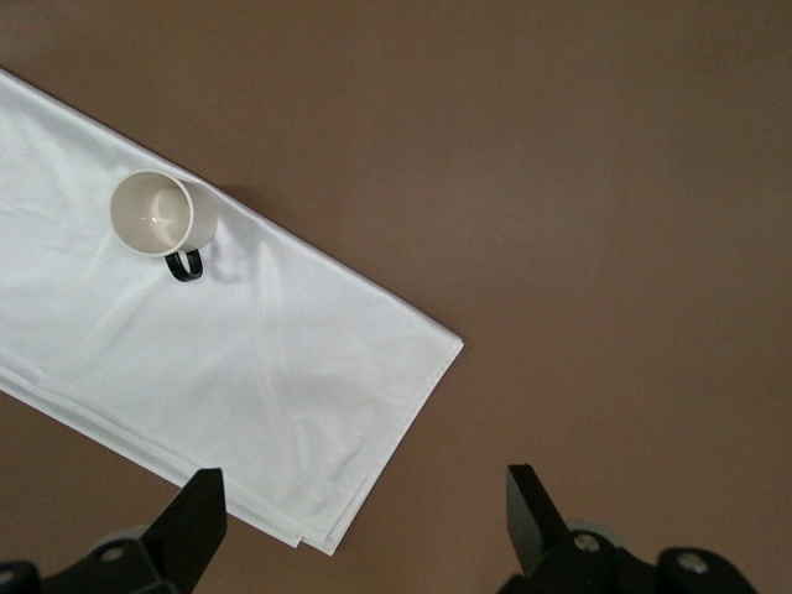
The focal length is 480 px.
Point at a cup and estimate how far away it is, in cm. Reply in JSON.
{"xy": [163, 215], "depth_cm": 59.3}
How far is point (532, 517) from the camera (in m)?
0.118
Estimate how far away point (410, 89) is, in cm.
58.2
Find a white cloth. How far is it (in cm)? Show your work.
Pixel: (276, 370)
Edges: (103, 442), (234, 202)
Span in the image = sqrt((234 - 103)^2 + (442 - 202)^2) = 273 px
Actual span ≈ 35.3 cm
Depth = focal length * actual span / span in the image = 480 * 35.3 / 273 = 62.1 cm
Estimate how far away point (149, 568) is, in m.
0.099
